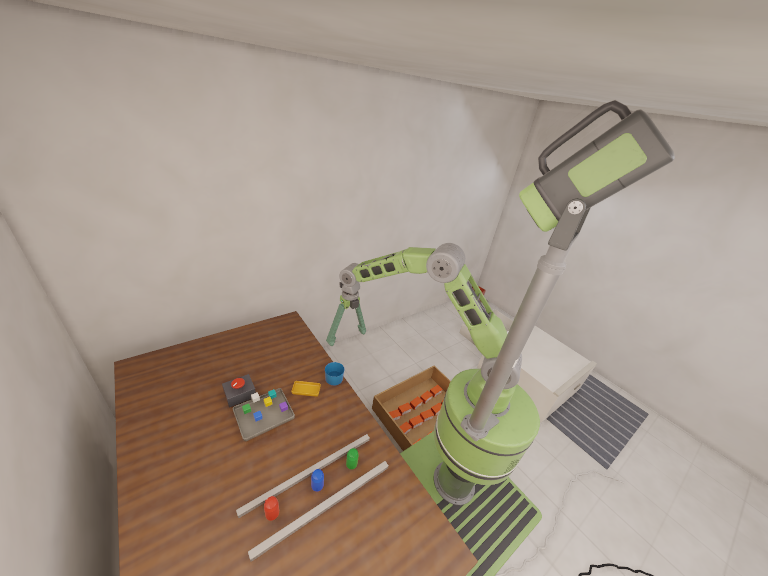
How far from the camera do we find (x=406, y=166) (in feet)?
7.76

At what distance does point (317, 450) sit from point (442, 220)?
226.0 cm

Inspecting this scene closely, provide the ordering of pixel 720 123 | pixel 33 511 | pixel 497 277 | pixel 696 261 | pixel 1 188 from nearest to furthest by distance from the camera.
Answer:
1. pixel 33 511
2. pixel 1 188
3. pixel 720 123
4. pixel 696 261
5. pixel 497 277

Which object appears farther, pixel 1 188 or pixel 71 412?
pixel 71 412

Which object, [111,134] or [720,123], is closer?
[111,134]

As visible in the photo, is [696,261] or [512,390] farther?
[696,261]

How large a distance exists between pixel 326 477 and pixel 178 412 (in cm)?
71.7

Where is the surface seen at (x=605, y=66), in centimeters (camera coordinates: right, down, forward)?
(48.7, -48.7, 68.1)

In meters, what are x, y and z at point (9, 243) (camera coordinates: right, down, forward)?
(-1.538, -0.183, 1.274)

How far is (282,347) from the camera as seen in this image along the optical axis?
1.76m

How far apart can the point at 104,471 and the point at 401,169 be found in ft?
8.32

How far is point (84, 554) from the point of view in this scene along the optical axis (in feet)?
3.85

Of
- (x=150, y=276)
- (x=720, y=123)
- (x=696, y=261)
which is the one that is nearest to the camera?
(x=150, y=276)

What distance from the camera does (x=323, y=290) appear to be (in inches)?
98.71

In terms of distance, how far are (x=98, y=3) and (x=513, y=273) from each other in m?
3.54

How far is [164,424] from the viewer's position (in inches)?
51.33

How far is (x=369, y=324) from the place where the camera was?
3.08 metres

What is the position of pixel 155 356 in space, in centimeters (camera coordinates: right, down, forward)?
(-117.3, 35.2, 159.2)

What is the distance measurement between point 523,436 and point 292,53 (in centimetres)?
201.9

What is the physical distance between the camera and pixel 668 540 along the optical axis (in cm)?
186.0

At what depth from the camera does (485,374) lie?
1.07 m

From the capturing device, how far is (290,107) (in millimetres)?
1703

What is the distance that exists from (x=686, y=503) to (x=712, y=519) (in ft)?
0.44
